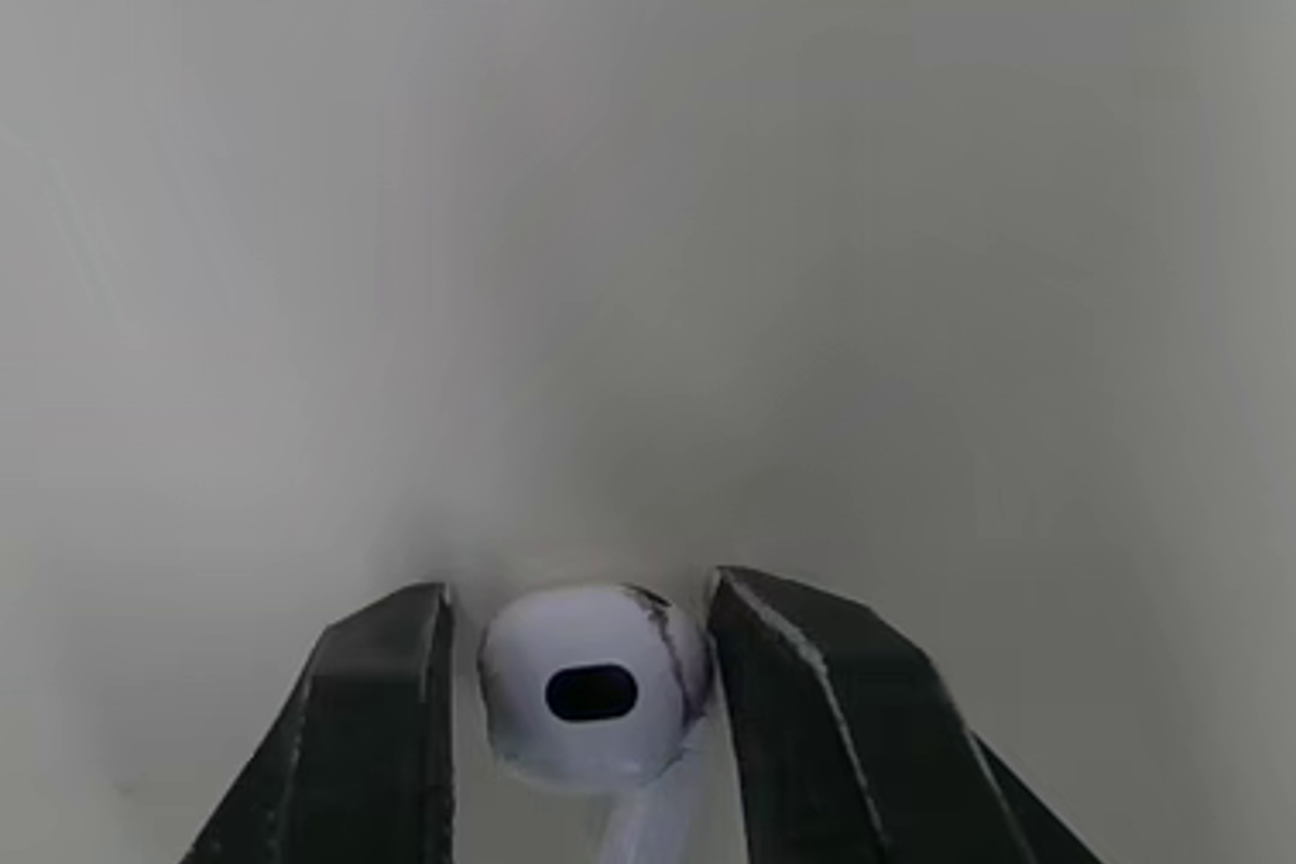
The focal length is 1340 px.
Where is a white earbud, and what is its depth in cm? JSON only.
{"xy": [591, 670], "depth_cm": 9.2}
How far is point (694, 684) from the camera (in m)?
0.096
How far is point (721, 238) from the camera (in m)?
0.093
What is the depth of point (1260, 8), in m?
0.086
